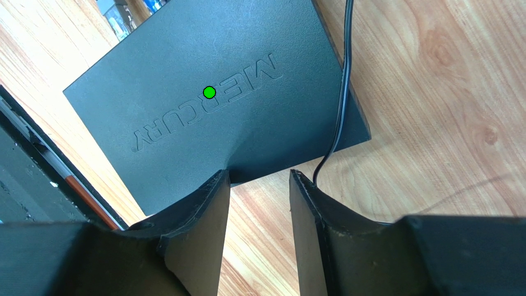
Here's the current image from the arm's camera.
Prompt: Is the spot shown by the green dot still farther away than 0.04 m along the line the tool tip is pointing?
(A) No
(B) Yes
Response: (A) No

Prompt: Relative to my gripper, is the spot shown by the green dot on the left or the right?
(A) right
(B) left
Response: (B) left

